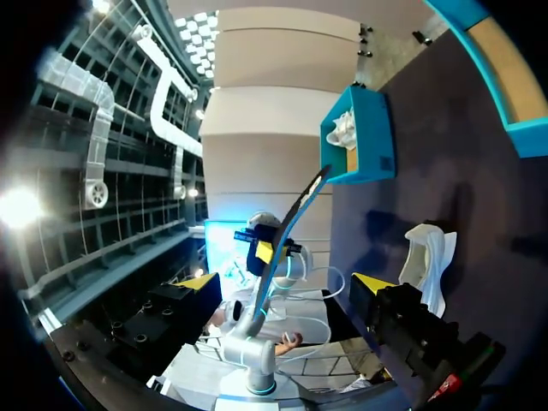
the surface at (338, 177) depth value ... 605 millimeters
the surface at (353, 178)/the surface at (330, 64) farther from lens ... The surface at (330, 64)
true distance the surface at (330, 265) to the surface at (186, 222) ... 6634 millimeters
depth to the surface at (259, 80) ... 1757 millimeters
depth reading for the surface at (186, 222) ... 6246 millimeters
